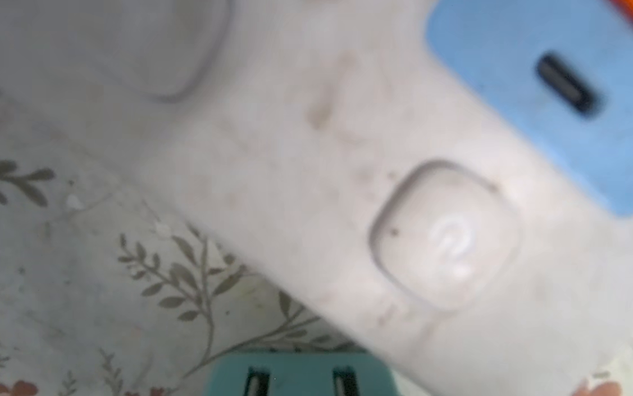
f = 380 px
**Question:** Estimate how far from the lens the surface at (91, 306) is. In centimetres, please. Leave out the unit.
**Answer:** 8.4

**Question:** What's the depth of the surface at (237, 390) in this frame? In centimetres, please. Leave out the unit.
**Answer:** 7.4

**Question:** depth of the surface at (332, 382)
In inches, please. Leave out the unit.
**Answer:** 3.0

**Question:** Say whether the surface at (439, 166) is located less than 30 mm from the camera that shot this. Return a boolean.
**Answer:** False

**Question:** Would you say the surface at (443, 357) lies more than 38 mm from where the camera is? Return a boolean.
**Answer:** True

